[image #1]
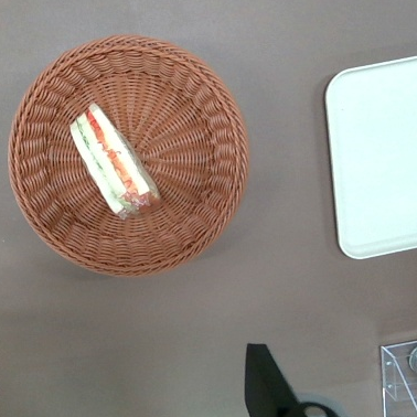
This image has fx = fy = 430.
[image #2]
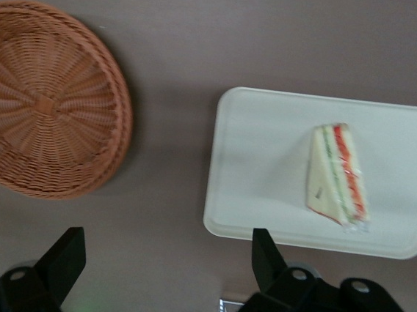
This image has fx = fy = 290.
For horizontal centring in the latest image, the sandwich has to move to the left.
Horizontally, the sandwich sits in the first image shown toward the left.
